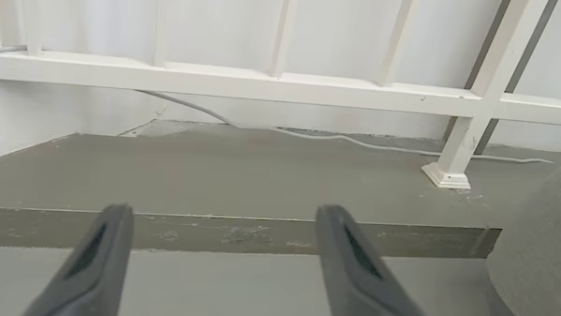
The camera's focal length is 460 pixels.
- Tell me which of the spot at pixel (2, 112) and the spot at pixel (435, 169) is more distant from the lens.
- The spot at pixel (435, 169).
- Is the spot at pixel (441, 176) at a shallower depth than the spot at pixel (16, 90)?
- No.
- The spot at pixel (101, 34) is how far from the camera?
- 82.5 centimeters.
- distance from camera to the spot at pixel (433, 298)?
- 77.8 centimeters.
- Need depth of the spot at pixel (401, 176) from the camera.
- 96.4 centimeters.
